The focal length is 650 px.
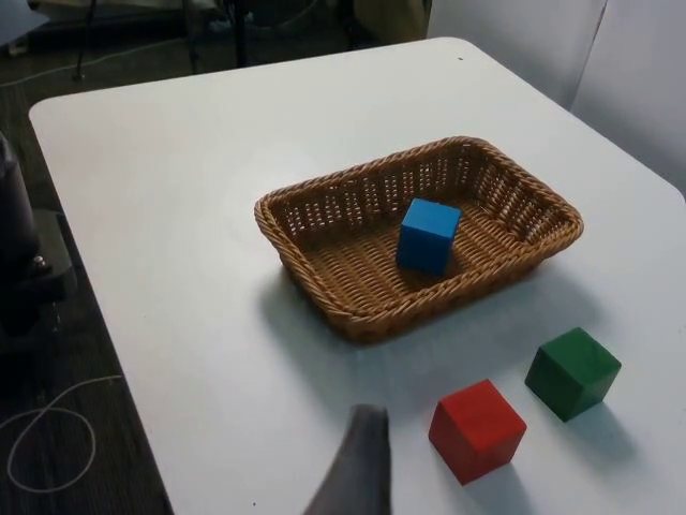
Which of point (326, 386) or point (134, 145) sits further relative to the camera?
point (134, 145)

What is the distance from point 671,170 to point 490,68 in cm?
31.7

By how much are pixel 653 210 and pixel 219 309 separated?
1.754 feet

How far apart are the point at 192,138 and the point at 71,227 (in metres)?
0.21

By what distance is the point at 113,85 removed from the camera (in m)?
2.24

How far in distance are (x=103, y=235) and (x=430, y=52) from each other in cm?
63.6

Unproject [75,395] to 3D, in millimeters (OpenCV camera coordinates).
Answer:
(-554, 248, 1374)

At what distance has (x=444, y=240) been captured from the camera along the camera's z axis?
62.4cm

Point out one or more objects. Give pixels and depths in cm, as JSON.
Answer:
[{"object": "red cube", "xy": [477, 428], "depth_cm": 48.5}]

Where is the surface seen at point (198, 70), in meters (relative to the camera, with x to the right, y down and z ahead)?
(-0.514, -0.743, 2.369)

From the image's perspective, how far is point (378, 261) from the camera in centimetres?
66.7

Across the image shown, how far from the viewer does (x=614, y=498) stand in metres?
0.51

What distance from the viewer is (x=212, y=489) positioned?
48.3 centimetres

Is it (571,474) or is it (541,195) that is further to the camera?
(541,195)

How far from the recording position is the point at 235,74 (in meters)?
0.95

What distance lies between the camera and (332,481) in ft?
0.29

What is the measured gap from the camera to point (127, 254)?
2.151 ft

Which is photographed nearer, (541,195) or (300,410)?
(300,410)
